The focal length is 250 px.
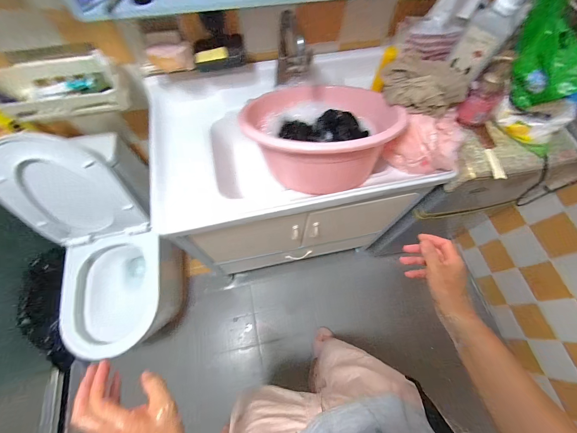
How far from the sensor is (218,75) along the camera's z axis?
0.771 m

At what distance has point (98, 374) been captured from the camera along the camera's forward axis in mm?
326

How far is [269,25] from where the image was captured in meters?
0.737

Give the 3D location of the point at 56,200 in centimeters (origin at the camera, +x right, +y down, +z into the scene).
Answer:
(-78.5, -5.4, 84.9)

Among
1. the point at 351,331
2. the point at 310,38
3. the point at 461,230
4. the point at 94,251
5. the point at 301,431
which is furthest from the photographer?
the point at 461,230

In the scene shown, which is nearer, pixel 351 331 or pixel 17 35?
pixel 17 35

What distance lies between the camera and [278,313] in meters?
1.288

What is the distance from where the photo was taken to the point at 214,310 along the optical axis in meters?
1.337

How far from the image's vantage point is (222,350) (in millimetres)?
1253

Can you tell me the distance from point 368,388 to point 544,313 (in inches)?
48.71

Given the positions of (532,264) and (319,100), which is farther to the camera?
(532,264)

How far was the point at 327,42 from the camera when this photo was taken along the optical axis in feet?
2.531

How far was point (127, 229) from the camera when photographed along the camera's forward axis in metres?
0.982

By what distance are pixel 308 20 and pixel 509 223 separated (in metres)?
1.251

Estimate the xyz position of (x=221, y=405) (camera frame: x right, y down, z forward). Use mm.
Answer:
(-304, 855, 1132)

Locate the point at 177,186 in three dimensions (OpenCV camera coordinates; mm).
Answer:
(-297, -79, 667)

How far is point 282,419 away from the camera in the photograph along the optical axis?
429 mm

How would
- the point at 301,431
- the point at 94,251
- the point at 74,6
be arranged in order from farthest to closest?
the point at 94,251, the point at 74,6, the point at 301,431

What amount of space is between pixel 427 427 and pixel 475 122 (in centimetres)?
71.8

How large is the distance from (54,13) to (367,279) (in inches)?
52.59

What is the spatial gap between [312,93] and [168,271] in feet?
3.617

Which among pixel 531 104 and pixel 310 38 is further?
pixel 310 38

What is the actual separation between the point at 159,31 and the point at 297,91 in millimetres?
398
